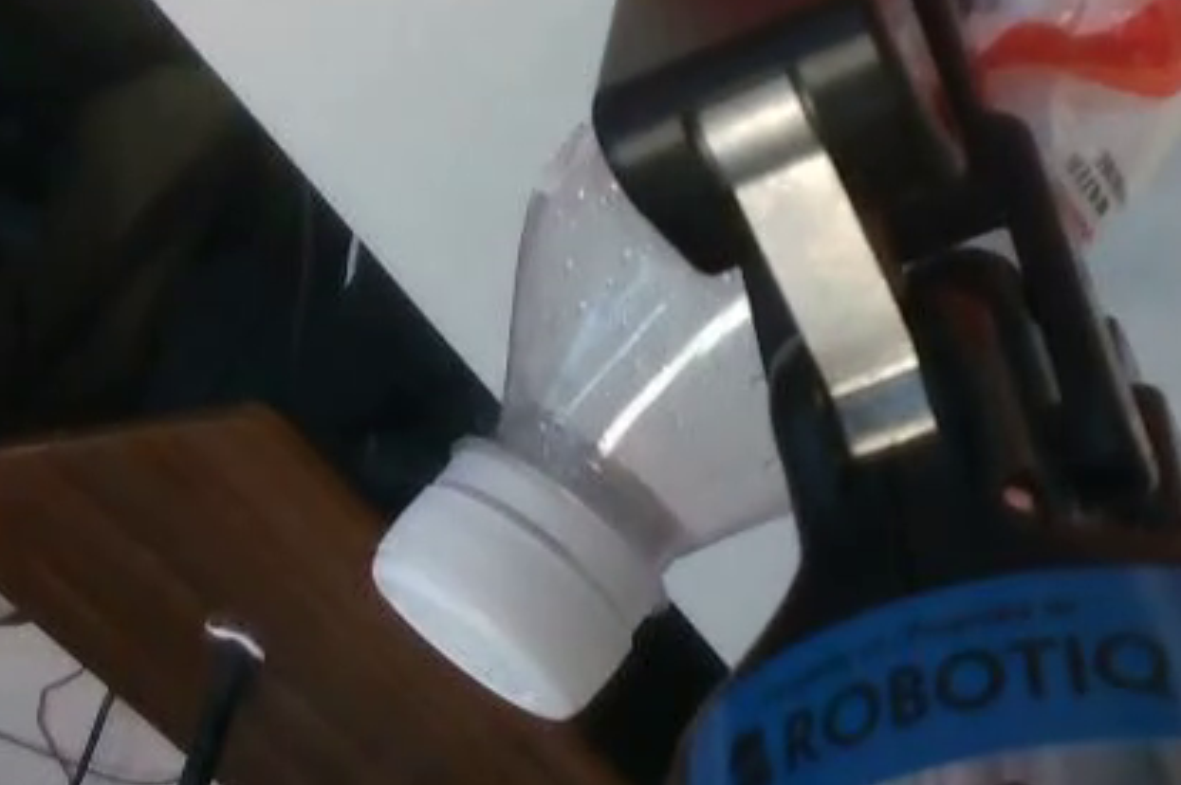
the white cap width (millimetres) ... 43
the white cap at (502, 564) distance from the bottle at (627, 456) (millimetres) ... 26
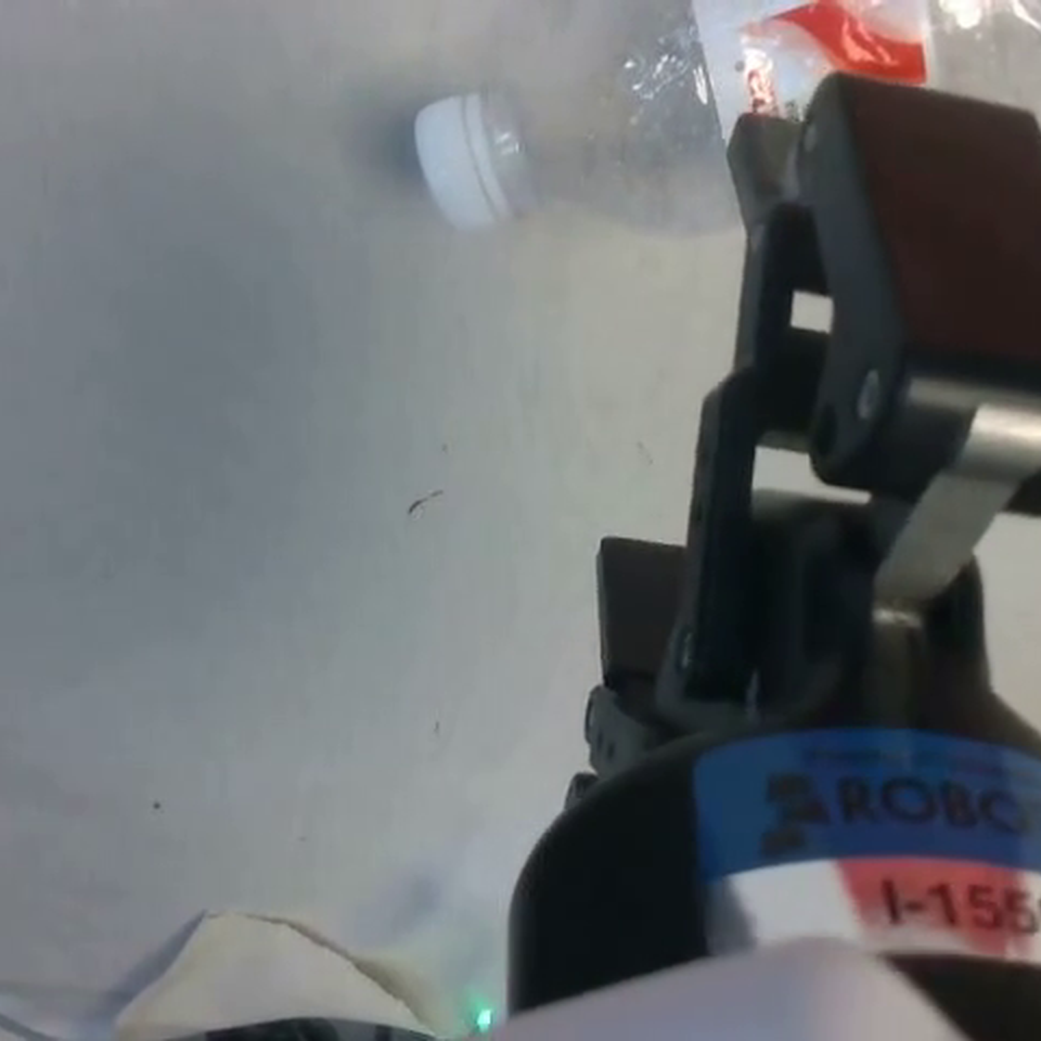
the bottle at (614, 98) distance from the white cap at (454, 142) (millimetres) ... 43
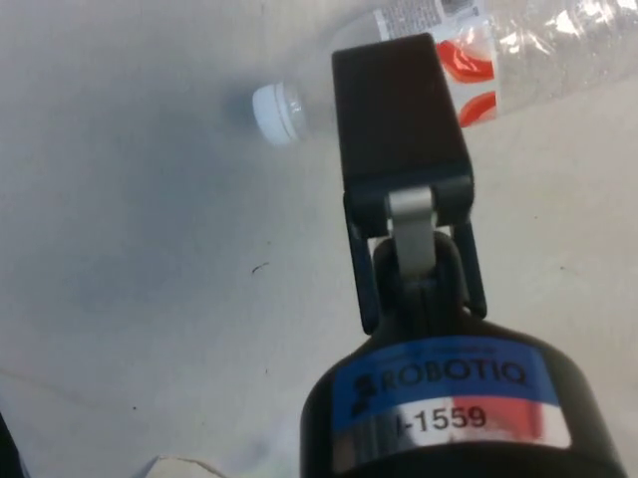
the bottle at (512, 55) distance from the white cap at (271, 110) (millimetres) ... 120
